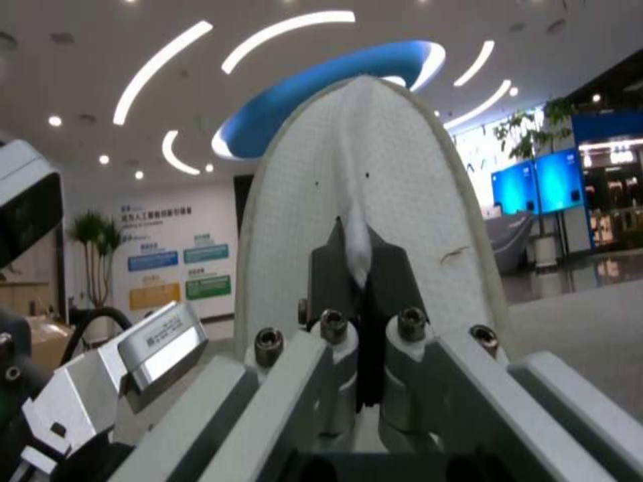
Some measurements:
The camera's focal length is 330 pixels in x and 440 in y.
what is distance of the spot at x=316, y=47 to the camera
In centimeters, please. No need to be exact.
430 centimeters.

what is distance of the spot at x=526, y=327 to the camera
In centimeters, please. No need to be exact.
225 centimeters.

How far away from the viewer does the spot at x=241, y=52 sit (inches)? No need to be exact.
163 inches.

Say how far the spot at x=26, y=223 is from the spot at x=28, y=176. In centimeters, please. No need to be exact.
2 centimeters.

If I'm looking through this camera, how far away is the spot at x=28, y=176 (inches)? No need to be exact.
6 inches.

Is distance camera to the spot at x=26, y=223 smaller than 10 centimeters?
No.

